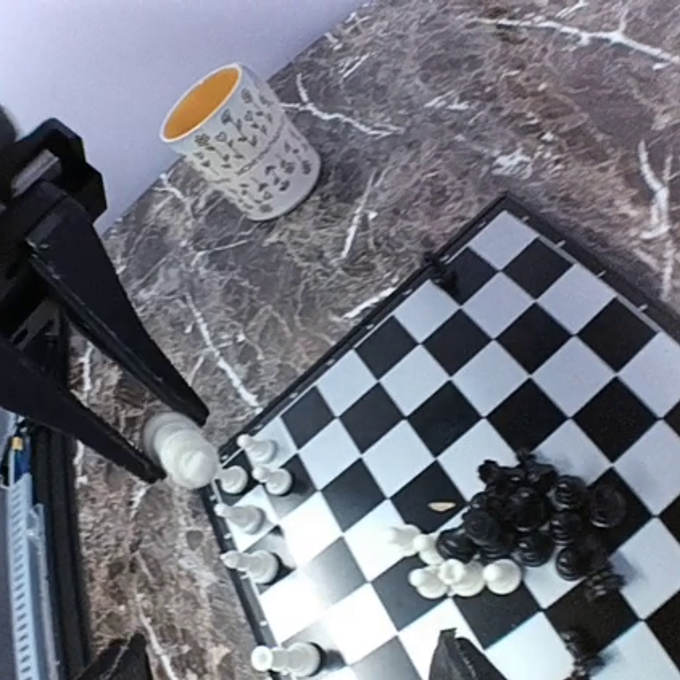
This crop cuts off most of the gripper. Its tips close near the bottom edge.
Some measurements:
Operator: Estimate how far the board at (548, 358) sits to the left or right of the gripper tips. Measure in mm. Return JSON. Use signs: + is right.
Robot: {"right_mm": 130}
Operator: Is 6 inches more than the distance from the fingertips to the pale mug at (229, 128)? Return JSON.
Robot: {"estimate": false}
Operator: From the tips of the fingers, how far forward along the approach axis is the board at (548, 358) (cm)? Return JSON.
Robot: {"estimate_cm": 18}
